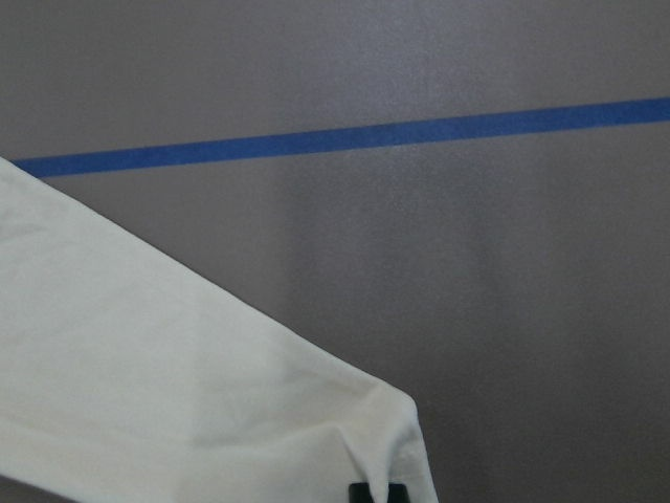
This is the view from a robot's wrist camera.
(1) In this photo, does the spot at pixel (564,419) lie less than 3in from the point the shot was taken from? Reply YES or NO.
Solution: NO
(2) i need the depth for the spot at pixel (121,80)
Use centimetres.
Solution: roughly 22.7cm
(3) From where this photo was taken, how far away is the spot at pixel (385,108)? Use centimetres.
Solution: roughly 20.2cm
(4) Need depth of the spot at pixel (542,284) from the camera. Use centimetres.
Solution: roughly 17.3cm
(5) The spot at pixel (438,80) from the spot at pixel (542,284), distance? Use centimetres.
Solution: roughly 9.4cm
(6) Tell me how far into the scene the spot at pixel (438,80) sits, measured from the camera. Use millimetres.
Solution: roughly 202mm
